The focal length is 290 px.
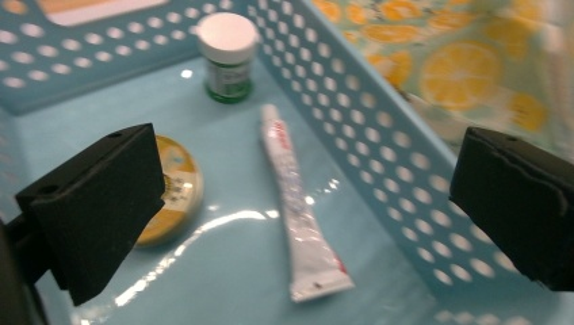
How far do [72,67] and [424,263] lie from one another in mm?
284

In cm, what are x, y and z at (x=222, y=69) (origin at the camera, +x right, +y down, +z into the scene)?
(-4.6, -6.6, 20.9)

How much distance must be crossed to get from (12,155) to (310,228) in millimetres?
199

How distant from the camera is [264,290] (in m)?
0.178

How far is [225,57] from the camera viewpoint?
0.198 m

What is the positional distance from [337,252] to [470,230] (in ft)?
0.262

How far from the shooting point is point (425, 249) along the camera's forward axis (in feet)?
0.580

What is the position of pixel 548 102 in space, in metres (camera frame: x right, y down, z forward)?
(0.152, -0.035, 0.169)

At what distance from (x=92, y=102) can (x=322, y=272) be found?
0.693 ft

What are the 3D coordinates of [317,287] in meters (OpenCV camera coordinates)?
(0.017, 0.071, 0.167)

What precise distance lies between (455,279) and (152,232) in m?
0.175

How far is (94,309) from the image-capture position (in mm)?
163

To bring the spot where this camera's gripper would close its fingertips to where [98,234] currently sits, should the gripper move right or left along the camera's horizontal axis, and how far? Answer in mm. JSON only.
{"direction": "left", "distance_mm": 44}

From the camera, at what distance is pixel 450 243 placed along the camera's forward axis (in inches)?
6.23

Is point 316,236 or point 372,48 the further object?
point 372,48

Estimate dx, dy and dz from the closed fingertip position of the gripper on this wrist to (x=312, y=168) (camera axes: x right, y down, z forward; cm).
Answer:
(1.4, 0.9, 11.4)

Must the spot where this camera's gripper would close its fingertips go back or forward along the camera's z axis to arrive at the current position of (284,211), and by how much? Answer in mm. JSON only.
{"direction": "forward", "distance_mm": 77}

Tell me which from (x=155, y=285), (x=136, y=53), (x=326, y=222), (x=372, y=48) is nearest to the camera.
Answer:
(x=155, y=285)

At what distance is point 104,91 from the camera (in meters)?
0.231

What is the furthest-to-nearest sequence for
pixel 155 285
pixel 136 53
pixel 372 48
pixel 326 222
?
pixel 372 48
pixel 136 53
pixel 326 222
pixel 155 285

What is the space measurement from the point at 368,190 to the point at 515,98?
0.107 m

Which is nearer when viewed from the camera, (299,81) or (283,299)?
(283,299)

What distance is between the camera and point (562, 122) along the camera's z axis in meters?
0.165

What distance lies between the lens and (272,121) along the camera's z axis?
214mm

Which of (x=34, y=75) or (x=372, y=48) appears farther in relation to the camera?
(x=372, y=48)

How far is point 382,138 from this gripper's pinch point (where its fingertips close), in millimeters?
82

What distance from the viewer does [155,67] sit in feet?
0.818
